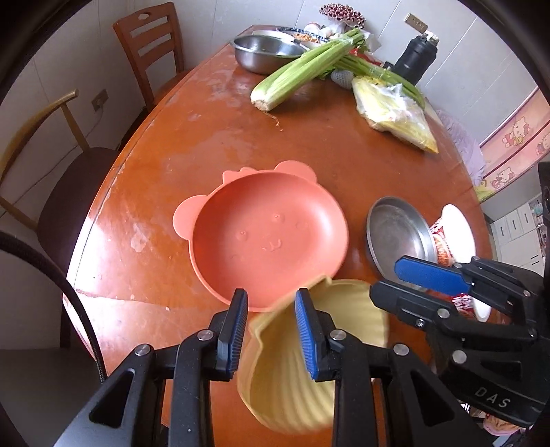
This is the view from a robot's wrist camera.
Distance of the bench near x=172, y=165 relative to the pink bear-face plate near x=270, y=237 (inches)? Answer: Roughly 5.8 inches.
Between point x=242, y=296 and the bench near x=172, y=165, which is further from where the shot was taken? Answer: Looks like the bench near x=172, y=165.
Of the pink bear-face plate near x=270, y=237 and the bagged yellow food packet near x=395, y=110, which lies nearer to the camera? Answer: The pink bear-face plate, I think.
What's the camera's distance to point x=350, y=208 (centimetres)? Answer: Maybe 25.4 centimetres.
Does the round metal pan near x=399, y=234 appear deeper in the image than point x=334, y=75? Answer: No
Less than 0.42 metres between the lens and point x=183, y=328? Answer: Yes
